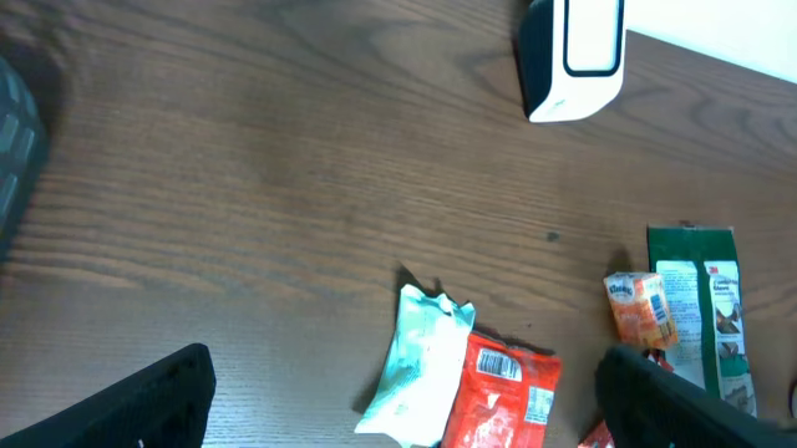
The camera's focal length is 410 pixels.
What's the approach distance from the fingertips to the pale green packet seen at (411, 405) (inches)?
about 6.5 inches
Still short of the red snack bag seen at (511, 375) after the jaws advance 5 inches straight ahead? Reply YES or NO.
YES
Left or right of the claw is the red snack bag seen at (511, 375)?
right
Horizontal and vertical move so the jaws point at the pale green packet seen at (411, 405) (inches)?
right: 0.3 inches, down: 8.3 inches
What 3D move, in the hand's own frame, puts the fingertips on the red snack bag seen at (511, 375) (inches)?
right: 3.9 inches, down: 8.3 inches, forward: 7.8 inches
